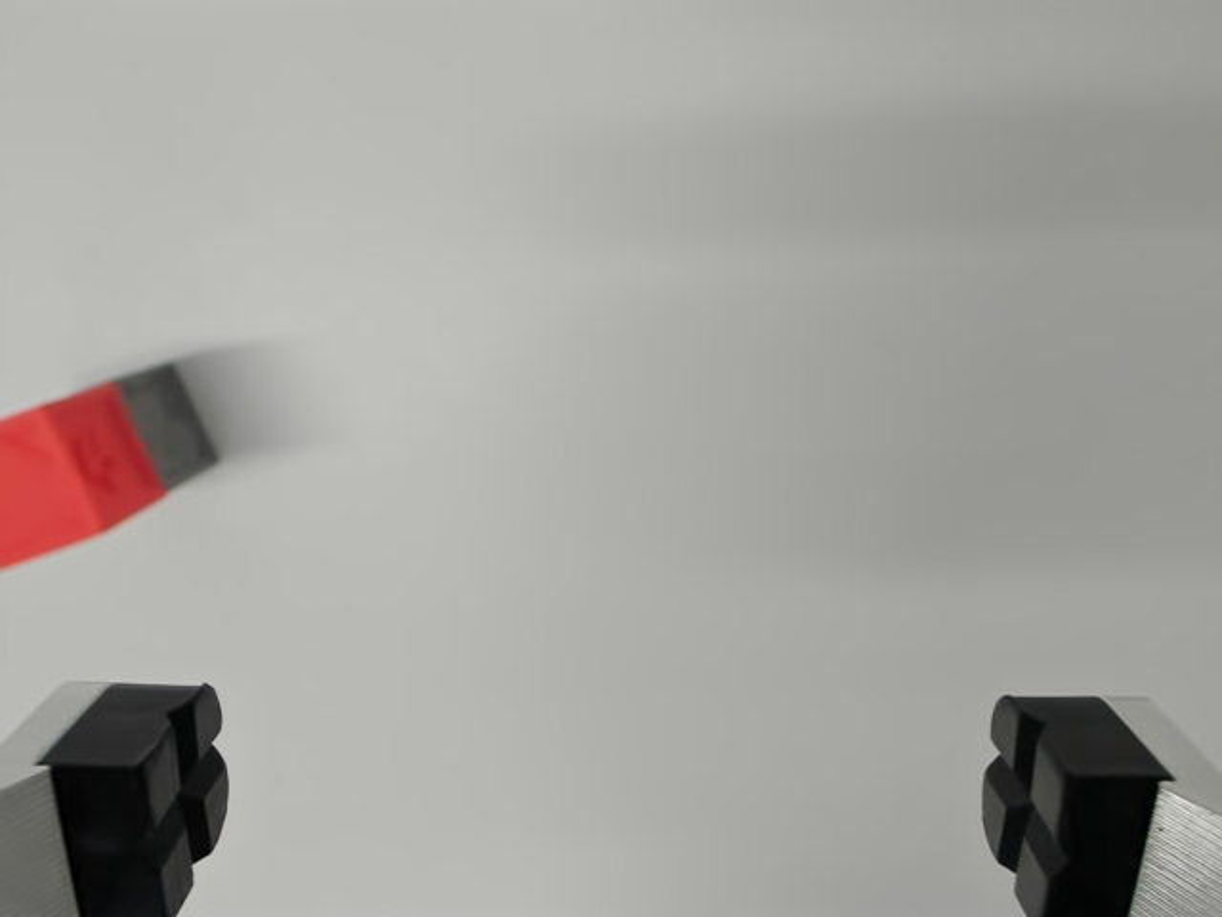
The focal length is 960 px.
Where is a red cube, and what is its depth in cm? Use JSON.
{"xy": [67, 478], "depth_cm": 37.1}
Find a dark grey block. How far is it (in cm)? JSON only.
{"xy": [168, 421], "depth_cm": 44.8}
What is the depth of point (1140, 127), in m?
0.431
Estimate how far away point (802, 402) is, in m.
0.464
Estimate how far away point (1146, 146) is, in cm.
43.3
